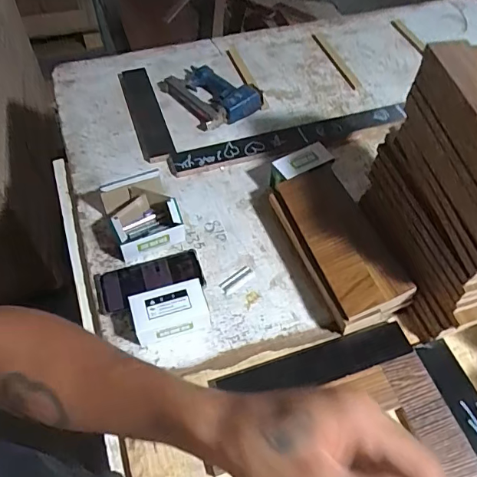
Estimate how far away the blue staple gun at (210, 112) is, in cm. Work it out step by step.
Edge pixels: (160, 90), (261, 90)
Real size ~ 22.1 cm
Apparent size = 261 - 160 = 101 px
Focal length ~ 450 px
Distance = focal length * real size / apparent size = 450 * 22.1 / 101 = 98.5 cm
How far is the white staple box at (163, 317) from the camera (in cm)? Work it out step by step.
Edge pixels: (133, 323), (207, 302)
Real size ~ 11.5 cm
Apparent size = sqrt((207 - 133)**2 + (323 - 302)**2) = 77 px
Distance = focal length * real size / apparent size = 450 * 11.5 / 77 = 67.2 cm
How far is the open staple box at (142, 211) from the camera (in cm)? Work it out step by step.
Edge pixels: (130, 176), (157, 250)
Real size ~ 13.6 cm
Apparent size = sqrt((157 - 130)**2 + (250 - 176)**2) = 79 px
Distance = focal length * real size / apparent size = 450 * 13.6 / 79 = 77.5 cm
